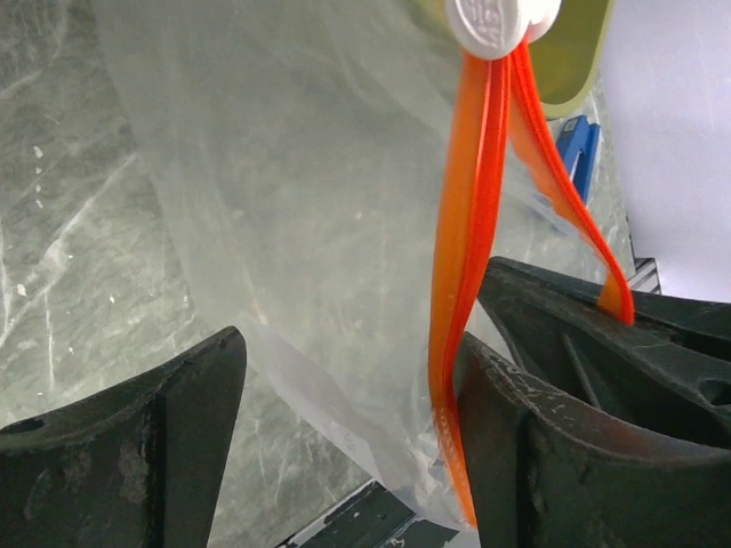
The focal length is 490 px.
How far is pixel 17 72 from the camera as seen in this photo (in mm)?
287

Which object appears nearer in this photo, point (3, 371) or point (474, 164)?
point (474, 164)

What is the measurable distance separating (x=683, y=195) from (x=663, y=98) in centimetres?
14.4

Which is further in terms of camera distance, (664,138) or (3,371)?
(664,138)

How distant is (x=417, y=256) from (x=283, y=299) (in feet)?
0.488

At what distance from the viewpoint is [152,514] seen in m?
0.085

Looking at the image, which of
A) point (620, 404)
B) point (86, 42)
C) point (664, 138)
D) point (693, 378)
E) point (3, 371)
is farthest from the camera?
point (664, 138)

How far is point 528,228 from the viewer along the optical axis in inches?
23.11

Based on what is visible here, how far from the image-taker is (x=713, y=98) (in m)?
0.649

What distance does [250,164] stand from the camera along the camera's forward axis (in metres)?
0.375

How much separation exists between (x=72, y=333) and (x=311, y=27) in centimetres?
29.1

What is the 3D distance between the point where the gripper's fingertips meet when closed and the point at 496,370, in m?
0.056

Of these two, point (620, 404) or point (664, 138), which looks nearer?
point (620, 404)

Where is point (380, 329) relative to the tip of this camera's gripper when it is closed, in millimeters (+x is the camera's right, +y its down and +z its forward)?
(20, 32, 301)

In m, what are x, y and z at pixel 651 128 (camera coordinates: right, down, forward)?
(0.421, -0.214, 0.720)

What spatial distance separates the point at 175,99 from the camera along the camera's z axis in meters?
0.342

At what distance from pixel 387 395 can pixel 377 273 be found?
0.372ft

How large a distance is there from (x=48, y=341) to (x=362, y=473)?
272 mm

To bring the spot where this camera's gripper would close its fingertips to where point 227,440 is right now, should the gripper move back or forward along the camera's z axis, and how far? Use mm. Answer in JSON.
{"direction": "back", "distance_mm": 20}

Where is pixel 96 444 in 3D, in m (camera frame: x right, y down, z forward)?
(-0.037, 0.024, 0.068)

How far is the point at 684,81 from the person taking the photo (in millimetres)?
668

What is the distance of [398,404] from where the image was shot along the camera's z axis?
18.14 inches

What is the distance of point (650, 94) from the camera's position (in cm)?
70.5

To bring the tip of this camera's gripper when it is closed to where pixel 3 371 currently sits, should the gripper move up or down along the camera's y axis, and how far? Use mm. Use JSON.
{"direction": "down", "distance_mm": 38}

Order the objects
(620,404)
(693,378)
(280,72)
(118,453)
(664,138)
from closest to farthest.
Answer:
(118,453)
(693,378)
(620,404)
(280,72)
(664,138)

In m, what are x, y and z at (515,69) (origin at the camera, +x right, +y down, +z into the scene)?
(0.034, -0.046, 0.110)

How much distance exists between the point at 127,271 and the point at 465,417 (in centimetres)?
27.0
